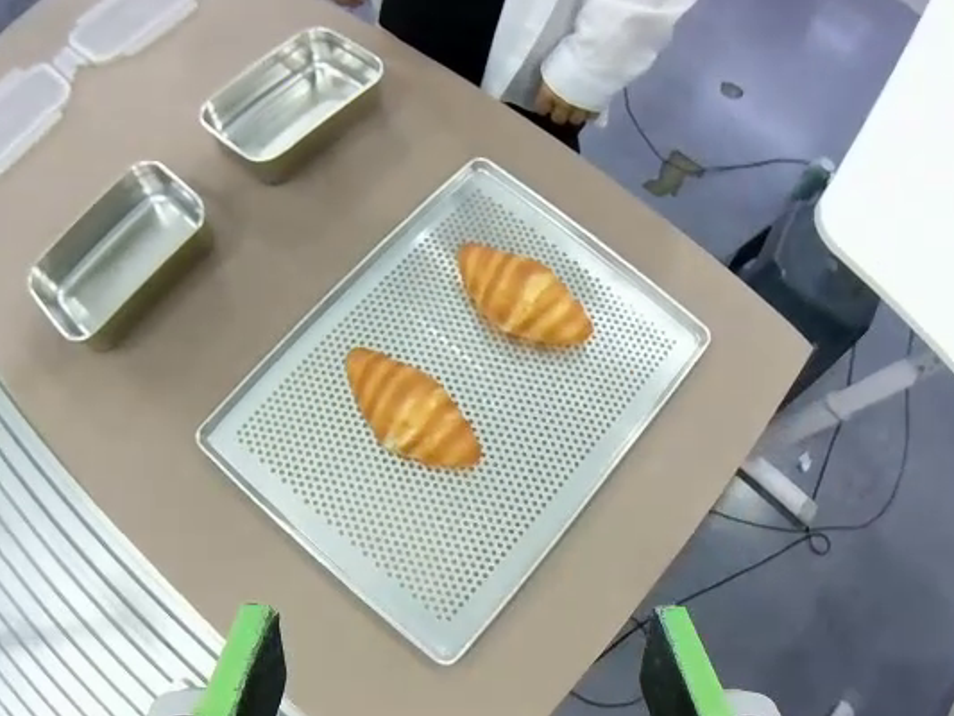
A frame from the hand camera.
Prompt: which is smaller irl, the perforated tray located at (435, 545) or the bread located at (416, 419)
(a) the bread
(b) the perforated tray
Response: a

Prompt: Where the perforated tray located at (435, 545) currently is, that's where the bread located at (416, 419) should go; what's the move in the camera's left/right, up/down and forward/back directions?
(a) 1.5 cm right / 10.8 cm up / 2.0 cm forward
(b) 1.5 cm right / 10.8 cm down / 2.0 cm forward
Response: b

